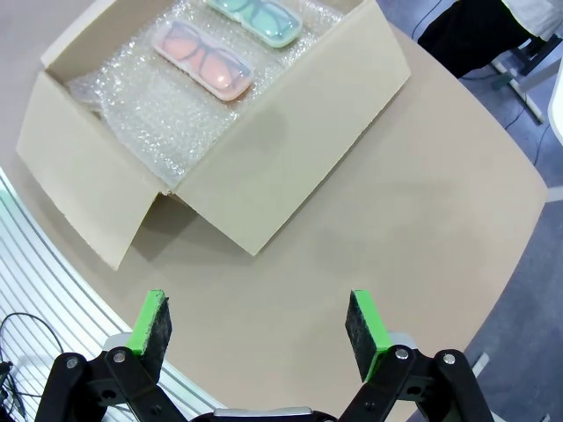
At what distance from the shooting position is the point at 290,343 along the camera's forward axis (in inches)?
15.08

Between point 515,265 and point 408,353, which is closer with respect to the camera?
point 408,353

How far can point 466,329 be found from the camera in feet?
1.302

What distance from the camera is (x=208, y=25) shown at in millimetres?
406

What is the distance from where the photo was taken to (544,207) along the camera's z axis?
1225 millimetres

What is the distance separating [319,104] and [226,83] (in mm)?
140

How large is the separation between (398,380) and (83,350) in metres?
0.443

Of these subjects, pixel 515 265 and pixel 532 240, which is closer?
pixel 515 265

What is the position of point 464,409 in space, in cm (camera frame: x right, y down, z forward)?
(5.1, 5.3, 6.6)

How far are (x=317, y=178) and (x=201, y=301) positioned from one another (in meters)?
0.208

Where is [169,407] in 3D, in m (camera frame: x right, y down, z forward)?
(-0.029, 0.050, 0.070)

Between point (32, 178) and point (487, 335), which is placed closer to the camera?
point (32, 178)

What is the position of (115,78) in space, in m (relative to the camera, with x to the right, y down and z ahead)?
(-0.240, -0.200, 0.389)

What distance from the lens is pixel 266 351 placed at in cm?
38.1

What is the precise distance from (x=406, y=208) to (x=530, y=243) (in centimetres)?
129.8

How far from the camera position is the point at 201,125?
1.286 feet

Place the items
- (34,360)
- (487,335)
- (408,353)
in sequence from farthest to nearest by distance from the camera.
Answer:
1. (487,335)
2. (34,360)
3. (408,353)

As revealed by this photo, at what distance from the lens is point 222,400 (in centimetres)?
37.3

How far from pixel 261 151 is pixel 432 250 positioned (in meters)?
0.265

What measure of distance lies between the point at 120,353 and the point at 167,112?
1.204 feet

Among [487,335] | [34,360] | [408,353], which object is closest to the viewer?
[408,353]

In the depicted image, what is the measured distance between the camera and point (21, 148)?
12.79 inches

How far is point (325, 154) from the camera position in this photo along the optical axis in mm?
370
